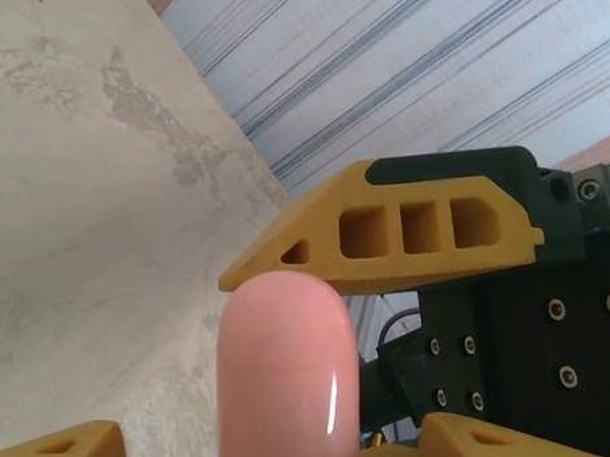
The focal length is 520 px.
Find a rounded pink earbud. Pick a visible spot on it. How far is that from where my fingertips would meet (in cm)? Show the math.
Where the fingertips would meet: pixel (268, 438), depth ~ 9.4 cm
Rounded pink earbud: pixel (288, 412), depth ~ 8.2 cm
Forward = object depth - fingertip depth = 8.2 - 9.4 = -1.2 cm
Right of the fingertips ~ 0.3 cm
Down from the fingertips ~ -0.9 cm
Distance = sqrt(forward**2 + right**2 + down**2) = sqrt((-1.2)**2 + 0.3**2 + (-0.9)**2) = 1.5 cm
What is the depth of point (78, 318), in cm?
33.4
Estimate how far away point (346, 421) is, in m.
0.085
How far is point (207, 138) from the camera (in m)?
0.612
